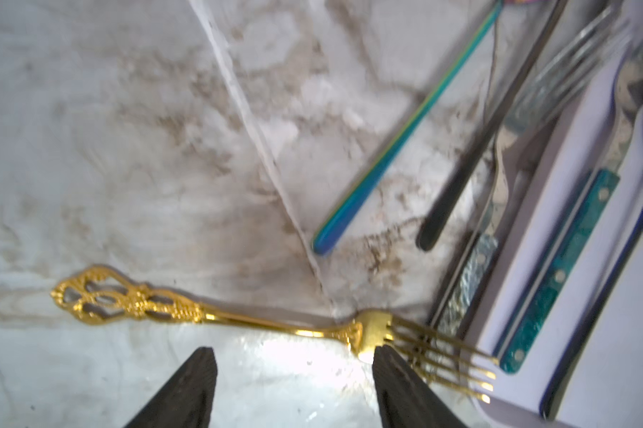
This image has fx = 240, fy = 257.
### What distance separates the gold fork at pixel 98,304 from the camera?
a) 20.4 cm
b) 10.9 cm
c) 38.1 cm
b)

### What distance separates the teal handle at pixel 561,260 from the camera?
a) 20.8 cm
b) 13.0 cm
b)

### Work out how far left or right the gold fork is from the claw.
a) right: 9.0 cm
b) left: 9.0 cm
b)

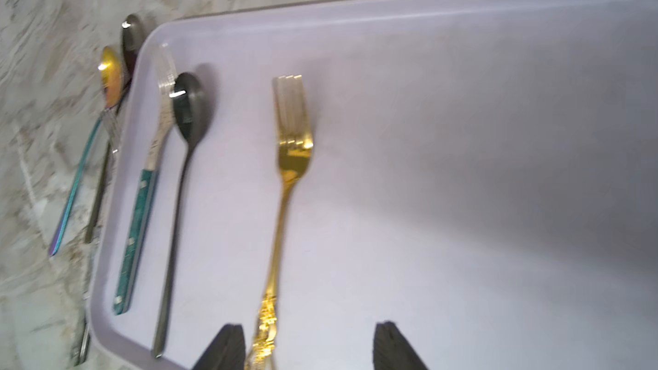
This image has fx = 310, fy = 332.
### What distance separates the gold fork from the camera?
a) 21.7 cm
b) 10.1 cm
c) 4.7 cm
a)

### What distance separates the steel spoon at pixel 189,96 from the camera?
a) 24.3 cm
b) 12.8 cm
a)

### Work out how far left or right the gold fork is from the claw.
Left: 1.3 cm

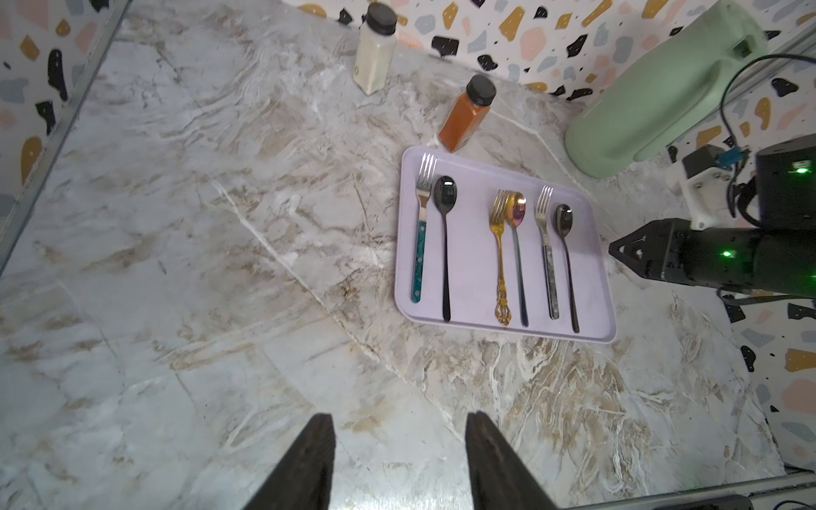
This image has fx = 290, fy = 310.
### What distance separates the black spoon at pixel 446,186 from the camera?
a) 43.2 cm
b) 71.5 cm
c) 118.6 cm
a)

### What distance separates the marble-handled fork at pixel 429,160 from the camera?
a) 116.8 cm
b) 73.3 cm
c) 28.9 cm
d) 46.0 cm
d)

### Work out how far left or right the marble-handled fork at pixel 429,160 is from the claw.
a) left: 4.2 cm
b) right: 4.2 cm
b)

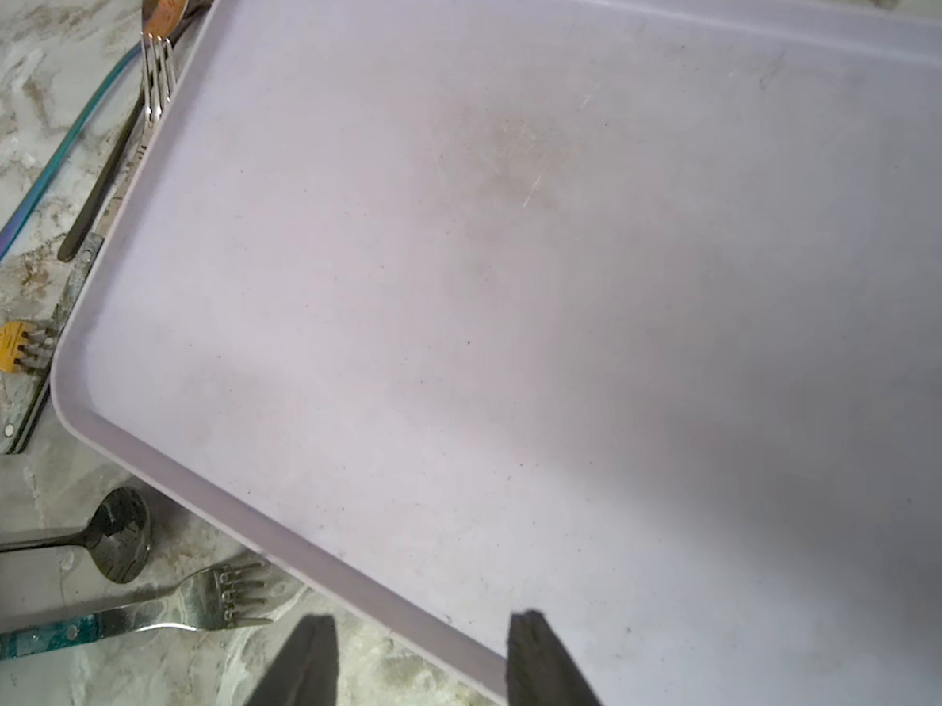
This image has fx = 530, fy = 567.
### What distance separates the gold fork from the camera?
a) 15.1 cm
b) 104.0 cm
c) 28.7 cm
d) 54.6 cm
c)

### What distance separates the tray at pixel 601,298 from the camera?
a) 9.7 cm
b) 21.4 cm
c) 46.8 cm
b)

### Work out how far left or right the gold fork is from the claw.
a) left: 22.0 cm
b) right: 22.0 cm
a)

